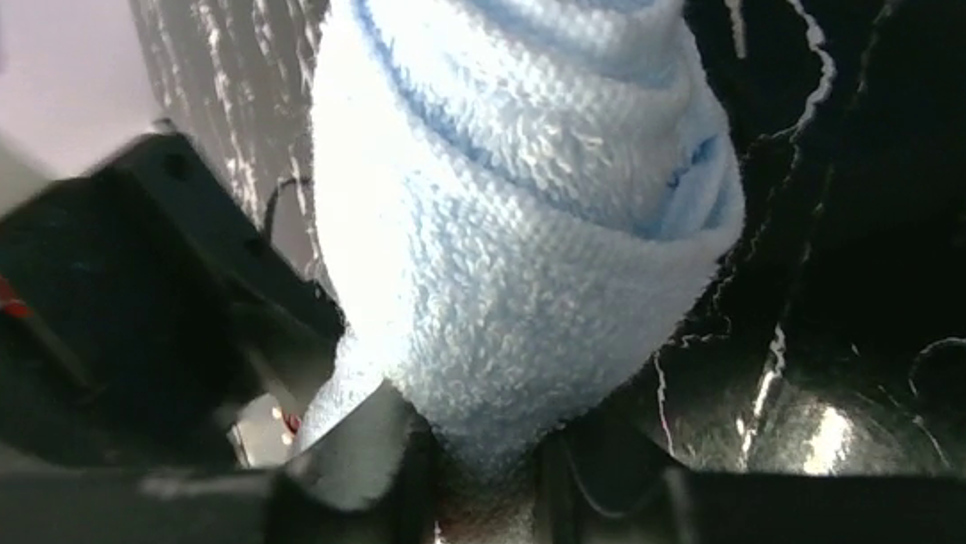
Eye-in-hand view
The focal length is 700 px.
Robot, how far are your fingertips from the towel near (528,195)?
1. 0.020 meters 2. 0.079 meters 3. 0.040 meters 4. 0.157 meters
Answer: 2. 0.079 meters
